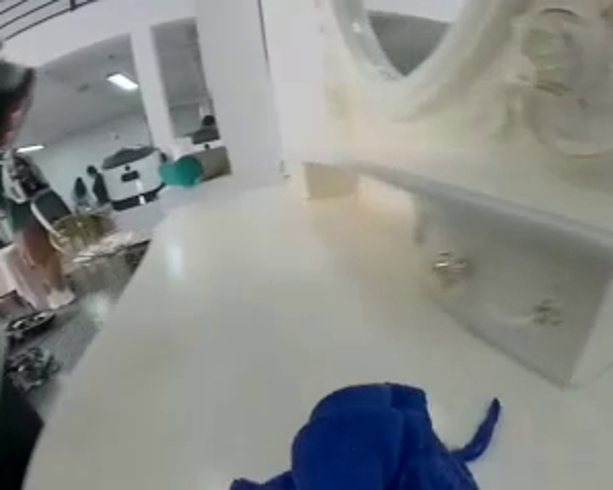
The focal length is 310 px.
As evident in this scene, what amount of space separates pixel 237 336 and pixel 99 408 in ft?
0.356

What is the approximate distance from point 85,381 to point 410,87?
47.5 cm

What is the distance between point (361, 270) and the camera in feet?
1.000

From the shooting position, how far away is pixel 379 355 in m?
0.181

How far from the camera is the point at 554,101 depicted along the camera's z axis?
210mm

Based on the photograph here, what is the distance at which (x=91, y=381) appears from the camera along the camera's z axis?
0.631 feet

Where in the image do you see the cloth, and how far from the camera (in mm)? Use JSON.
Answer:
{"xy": [365, 480], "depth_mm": 79}

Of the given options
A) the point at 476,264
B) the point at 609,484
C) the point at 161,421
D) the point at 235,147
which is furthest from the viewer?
the point at 235,147

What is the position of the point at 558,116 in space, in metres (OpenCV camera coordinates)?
(0.192, -0.117, 0.209)

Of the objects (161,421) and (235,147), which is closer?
(161,421)

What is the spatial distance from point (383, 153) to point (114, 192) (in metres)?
2.921

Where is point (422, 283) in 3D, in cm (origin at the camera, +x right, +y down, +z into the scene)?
(10.0, 3.0, 25.6)

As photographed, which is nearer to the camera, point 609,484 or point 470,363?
point 609,484

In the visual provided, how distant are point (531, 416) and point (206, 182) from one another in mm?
1576

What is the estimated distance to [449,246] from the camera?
206mm

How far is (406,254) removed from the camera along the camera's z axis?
328 millimetres

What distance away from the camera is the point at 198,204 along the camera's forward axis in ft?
2.719

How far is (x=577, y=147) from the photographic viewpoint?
0.645ft
